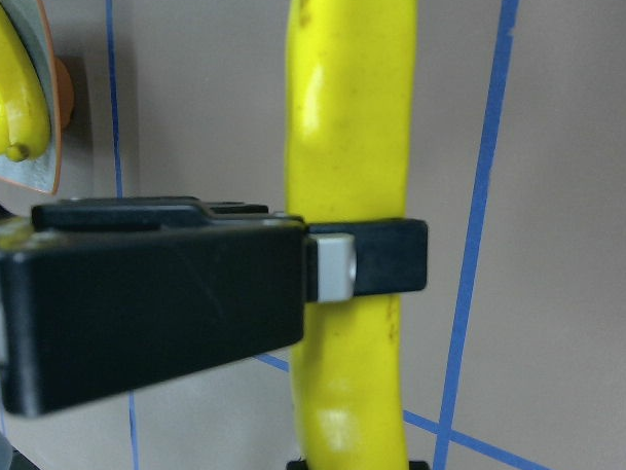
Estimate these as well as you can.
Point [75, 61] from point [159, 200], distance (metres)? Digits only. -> 0.528
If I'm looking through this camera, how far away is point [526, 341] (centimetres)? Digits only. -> 32.2
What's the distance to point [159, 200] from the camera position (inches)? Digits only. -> 4.1
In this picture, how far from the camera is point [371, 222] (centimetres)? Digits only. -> 12.7
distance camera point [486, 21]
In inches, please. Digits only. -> 11.6
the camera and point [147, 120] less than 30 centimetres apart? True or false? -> False
